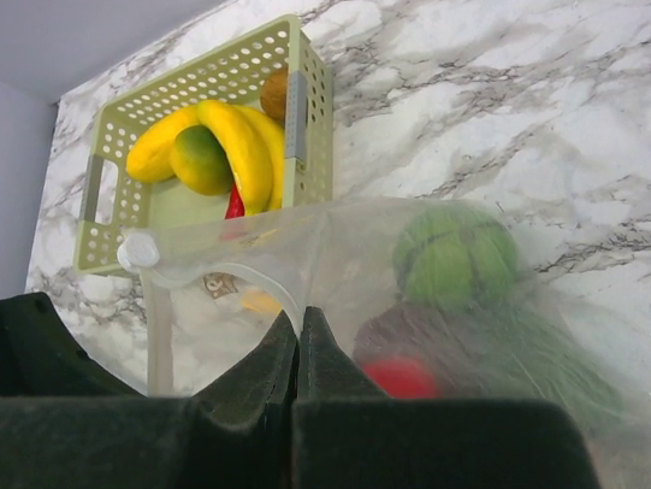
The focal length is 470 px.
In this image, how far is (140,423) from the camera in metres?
0.032

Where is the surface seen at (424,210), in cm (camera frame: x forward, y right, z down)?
(38.9, 8.1, -2.8)

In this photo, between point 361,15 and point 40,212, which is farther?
point 40,212

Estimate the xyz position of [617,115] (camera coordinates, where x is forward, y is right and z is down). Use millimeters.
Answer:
(334, 207, -91)

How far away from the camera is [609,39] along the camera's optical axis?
13.80 inches

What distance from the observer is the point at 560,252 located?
1.088 feet

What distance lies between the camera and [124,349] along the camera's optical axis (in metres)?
0.558

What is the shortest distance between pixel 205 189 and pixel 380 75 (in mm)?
210

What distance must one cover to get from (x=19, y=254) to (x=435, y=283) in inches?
28.64

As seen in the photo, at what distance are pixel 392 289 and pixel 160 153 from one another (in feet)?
1.057

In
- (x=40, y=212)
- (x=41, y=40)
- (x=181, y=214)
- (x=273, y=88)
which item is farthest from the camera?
(x=40, y=212)

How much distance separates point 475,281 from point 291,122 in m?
0.193

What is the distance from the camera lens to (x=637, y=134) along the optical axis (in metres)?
0.324

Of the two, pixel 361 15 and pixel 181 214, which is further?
pixel 181 214

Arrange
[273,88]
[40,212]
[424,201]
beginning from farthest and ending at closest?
[40,212] > [273,88] > [424,201]

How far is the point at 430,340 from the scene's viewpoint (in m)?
0.335

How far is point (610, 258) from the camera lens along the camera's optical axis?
0.314 meters

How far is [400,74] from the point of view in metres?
0.445

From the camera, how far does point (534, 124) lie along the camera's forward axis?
0.364m

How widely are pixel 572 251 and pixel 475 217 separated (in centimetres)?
7.2

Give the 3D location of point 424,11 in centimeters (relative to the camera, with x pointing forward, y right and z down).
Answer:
(44.8, 9.3, -21.9)

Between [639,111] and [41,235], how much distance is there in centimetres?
78.3
